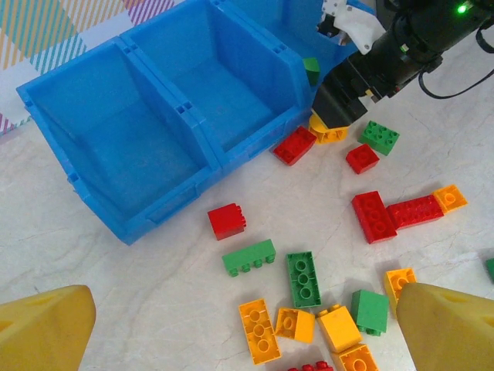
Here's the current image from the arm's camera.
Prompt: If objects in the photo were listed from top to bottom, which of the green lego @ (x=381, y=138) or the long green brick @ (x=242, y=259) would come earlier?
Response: the green lego

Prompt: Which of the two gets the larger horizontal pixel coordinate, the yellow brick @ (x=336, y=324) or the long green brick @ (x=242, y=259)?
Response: the yellow brick

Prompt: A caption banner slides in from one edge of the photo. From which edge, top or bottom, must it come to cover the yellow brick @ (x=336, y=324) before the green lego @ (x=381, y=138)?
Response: bottom

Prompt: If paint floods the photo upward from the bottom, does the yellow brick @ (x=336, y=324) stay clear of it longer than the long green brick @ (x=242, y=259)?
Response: no

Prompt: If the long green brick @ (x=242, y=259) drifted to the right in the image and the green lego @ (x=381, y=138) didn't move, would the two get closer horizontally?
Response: yes

